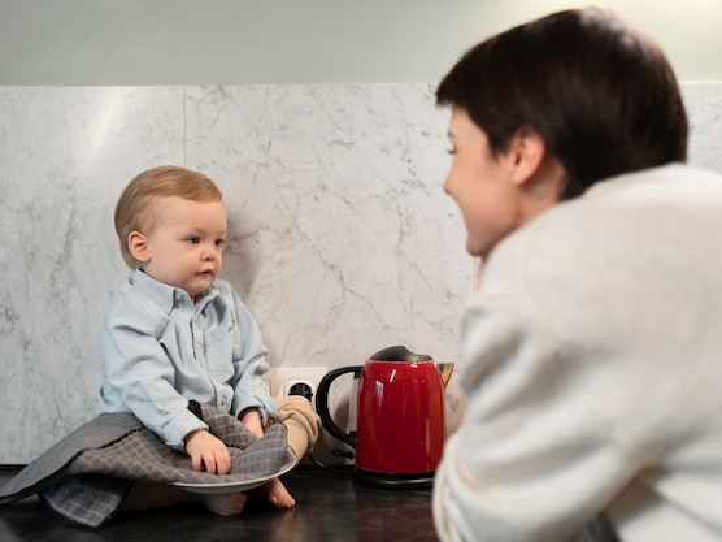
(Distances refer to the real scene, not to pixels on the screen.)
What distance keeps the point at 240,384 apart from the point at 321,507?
0.86 ft

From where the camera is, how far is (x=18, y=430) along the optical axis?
1715 mm

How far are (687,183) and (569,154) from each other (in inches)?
4.5

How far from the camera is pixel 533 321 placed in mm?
683

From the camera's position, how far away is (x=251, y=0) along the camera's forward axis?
173 cm

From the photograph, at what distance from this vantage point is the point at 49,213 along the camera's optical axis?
1706mm

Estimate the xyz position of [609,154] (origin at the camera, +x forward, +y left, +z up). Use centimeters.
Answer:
(82, -22, 10)

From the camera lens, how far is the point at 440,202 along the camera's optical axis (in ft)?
5.67

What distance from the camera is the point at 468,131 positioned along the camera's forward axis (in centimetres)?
91

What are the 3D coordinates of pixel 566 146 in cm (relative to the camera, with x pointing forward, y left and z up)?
(83, -18, 11)

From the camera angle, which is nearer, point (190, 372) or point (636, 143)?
point (636, 143)

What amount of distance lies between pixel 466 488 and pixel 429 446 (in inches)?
31.8

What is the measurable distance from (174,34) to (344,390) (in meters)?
0.74

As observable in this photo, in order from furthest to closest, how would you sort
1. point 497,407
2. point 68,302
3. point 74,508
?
point 68,302, point 74,508, point 497,407

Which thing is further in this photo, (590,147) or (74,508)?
(74,508)

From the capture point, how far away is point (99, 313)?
171 cm

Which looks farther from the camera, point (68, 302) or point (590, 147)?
point (68, 302)

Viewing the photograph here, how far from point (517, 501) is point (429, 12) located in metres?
1.21

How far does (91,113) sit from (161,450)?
2.20 feet

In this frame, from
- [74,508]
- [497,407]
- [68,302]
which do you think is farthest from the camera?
[68,302]

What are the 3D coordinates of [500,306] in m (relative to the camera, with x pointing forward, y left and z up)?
(0.70, -0.11, -0.03)

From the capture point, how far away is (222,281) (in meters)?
1.67

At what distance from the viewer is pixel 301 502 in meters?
1.49
